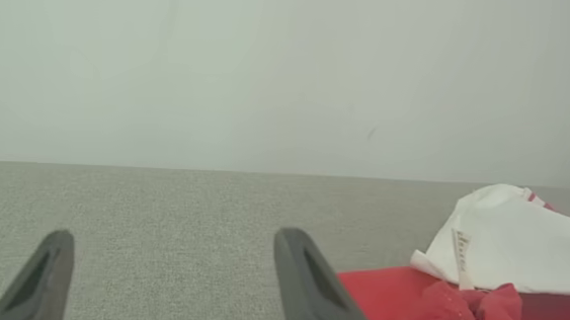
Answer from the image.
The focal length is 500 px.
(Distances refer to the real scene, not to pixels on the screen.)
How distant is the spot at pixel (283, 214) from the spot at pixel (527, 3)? 45.9 centimeters
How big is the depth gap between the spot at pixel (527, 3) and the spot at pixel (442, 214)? 23.3 centimeters
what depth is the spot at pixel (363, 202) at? 45.9 centimeters
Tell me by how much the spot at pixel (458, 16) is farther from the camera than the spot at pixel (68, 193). 28.1 centimeters
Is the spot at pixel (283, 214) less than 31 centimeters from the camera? nope
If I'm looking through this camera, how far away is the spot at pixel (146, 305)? 27.5 centimeters
